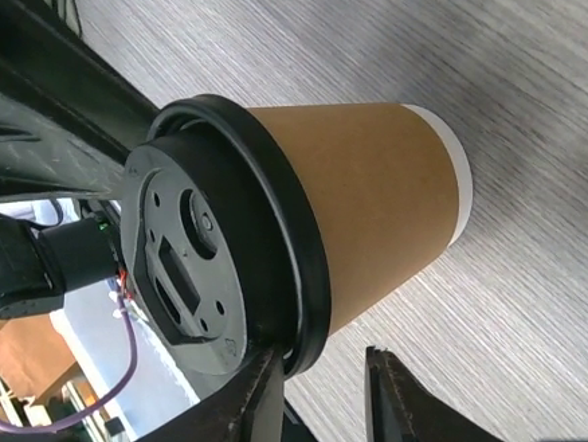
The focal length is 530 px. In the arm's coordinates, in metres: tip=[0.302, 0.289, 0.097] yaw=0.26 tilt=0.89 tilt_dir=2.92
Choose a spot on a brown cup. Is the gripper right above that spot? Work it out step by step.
Brown cup: at (381, 169)
Where the gripper would land: (494, 272)
Gap right in the picture ≈ -0.014 m
Gap up in the picture ≈ 0.045 m
Picture right, in the arm's axes = (cos(yaw), sin(yaw)) = (cos(0.26), sin(0.26)) = (0.966, 0.257)
Picture up, in the arm's axes = (-sin(yaw), cos(yaw)) = (-0.257, 0.966)
Move = gap right * picture right + gap up * picture up = -0.014 * (0.966, 0.257) + 0.045 * (-0.257, 0.966) = (-0.025, 0.040) m
New position = tip + move = (0.302, 0.289) + (-0.025, 0.040) = (0.277, 0.329) m
Length of the move = sqrt((-0.025)^2 + 0.040^2) = 0.047 m
Lined up (within 0.02 m)? 0.047 >= 0.02, so no
